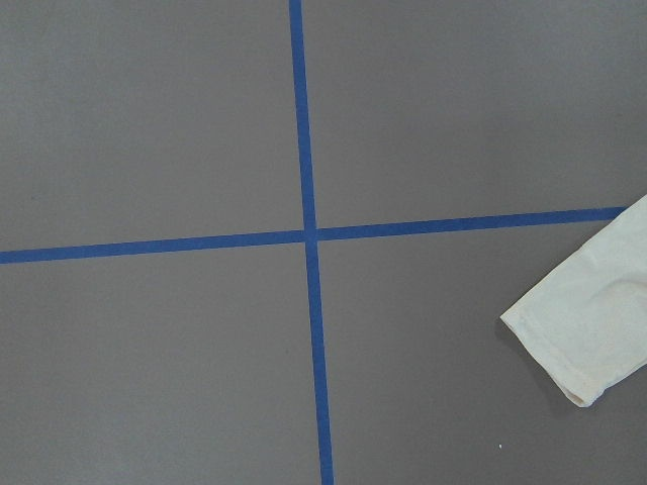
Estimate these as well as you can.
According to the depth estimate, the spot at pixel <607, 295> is 37.0cm from the camera.
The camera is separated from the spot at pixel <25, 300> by 38.3cm.
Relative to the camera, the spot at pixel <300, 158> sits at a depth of 38.2cm.
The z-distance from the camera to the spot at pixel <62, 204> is 38.4cm.
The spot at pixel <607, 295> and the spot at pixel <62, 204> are 44.4cm apart.
